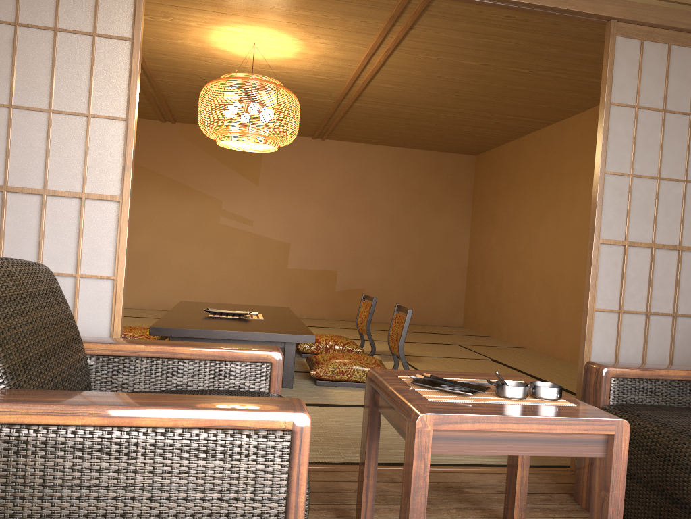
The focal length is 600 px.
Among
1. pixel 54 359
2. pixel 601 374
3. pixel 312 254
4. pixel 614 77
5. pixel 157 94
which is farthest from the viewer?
pixel 312 254

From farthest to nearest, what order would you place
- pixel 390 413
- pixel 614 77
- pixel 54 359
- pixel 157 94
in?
pixel 157 94, pixel 614 77, pixel 390 413, pixel 54 359

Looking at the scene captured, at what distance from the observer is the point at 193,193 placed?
8.01 m

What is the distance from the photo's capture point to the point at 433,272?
863cm

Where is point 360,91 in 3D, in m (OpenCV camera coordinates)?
(0.14, -1.74, 5.79)

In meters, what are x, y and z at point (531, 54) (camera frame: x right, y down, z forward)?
(1.41, -1.64, 4.54)

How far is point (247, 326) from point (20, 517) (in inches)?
111

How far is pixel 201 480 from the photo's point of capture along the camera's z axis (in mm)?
1146

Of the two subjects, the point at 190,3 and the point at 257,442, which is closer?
the point at 257,442

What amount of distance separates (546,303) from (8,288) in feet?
19.2

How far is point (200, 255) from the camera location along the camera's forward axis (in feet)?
26.4

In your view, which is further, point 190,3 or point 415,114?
point 415,114

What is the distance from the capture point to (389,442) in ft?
9.21

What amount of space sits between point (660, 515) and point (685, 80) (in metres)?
3.12

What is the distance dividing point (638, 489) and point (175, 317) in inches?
122

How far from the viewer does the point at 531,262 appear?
6.83m

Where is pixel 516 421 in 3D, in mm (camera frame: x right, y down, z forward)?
(399, 349, 1396)

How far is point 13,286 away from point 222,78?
3389mm

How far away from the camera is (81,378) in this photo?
1677 mm

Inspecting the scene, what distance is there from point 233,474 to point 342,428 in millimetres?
1881

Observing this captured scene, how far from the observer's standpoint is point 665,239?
11.6 feet

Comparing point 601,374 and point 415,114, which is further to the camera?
point 415,114

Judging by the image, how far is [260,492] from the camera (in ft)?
3.83
